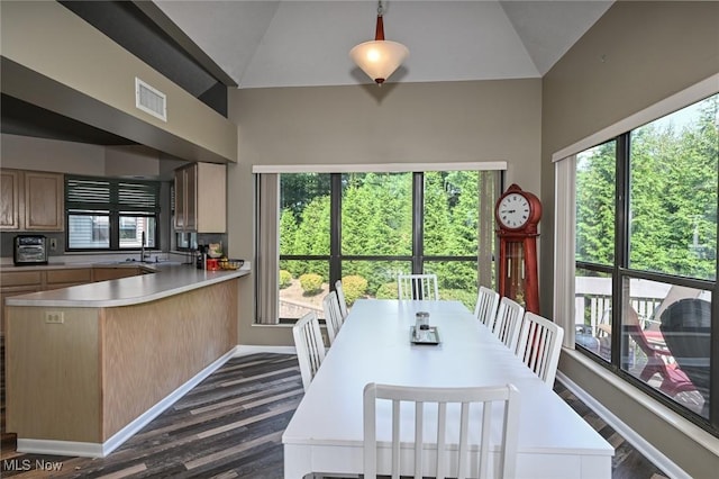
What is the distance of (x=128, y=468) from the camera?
231 cm

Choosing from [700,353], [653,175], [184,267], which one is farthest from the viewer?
[184,267]

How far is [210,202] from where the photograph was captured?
4398mm

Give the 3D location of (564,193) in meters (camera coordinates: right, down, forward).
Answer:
(1.91, -0.42, 3.70)

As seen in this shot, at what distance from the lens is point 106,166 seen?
5715 millimetres

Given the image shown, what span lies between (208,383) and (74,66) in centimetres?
266

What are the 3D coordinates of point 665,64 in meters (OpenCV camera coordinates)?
(1.80, -1.03, 2.34)

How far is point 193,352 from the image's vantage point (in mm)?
3549

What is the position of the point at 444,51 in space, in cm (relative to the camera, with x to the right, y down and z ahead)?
(89, -196, 415)

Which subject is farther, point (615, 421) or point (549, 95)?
point (549, 95)

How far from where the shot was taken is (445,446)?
1.16m

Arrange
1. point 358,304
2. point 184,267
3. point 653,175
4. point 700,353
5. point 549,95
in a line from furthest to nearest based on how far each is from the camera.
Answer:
point 184,267
point 549,95
point 358,304
point 653,175
point 700,353

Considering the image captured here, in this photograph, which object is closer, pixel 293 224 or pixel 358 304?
pixel 358 304

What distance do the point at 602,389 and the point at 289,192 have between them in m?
3.53

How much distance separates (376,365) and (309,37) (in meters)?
3.59

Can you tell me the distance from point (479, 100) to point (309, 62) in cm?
188

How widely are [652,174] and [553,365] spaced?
5.39 ft

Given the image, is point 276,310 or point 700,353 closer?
point 700,353

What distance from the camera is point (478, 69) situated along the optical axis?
4215mm

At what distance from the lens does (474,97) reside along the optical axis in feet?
14.0

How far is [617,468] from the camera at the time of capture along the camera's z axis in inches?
91.7

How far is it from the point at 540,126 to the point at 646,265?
2.08 metres

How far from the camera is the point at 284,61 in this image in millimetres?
4316
